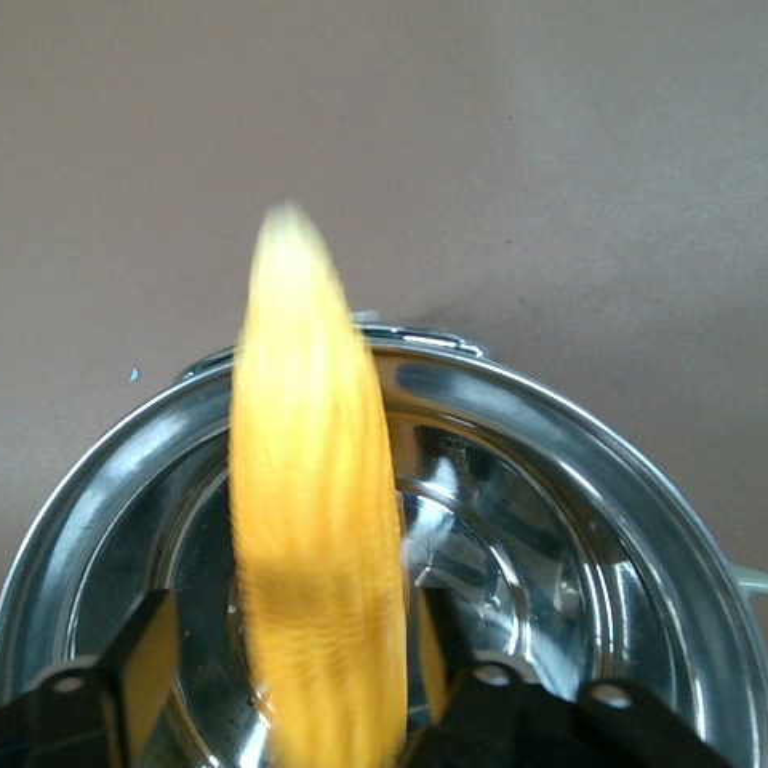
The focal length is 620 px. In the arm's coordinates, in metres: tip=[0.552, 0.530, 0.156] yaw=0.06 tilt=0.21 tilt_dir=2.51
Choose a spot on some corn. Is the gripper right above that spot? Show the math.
Corn: pixel (314, 527)
Spot straight below the gripper: (309, 595)
Offset right in the picture ~ 0.002 m
Offset up in the picture ~ 0.020 m
Picture right, in the arm's axes = (cos(yaw), sin(yaw)) = (cos(0.06), sin(0.06)) = (0.998, 0.060)
Picture up, in the arm's axes = (-sin(yaw), cos(yaw)) = (-0.060, 0.998)
Move = offset right * picture right + offset up * picture up = 0.002 * (0.998, 0.060) + 0.020 * (-0.060, 0.998) = (0.001, 0.020) m
Target = tip + move = (0.552, 0.530) + (0.001, 0.020) = (0.553, 0.550) m
Distance to move = sqrt(0.001**2 + 0.020**2) = 0.02002 m
Lined up (within 0.02 m)? 0.02002 >= 0.02, so no
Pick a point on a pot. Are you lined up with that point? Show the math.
Pot: pixel (594, 442)
Spot straight below the gripper: (309, 595)
Offset right in the picture ~ 0.082 m
Offset up in the picture ~ 0.042 m
Picture right, in the arm's axes = (cos(yaw), sin(yaw)) = (cos(0.06), sin(0.06)) = (0.998, 0.060)
Picture up, in the arm's axes = (-sin(yaw), cos(yaw)) = (-0.060, 0.998)
Move = offset right * picture right + offset up * picture up = 0.082 * (0.998, 0.060) + 0.042 * (-0.060, 0.998) = (0.079, 0.047) m
Target = tip + move = (0.552, 0.530) + (0.079, 0.047) = (0.631, 0.577) m
Distance to move = sqrt(0.079**2 + 0.047**2) = 0.092 m
Lined up (within 0.02 m)? 0.092 >= 0.02, so no
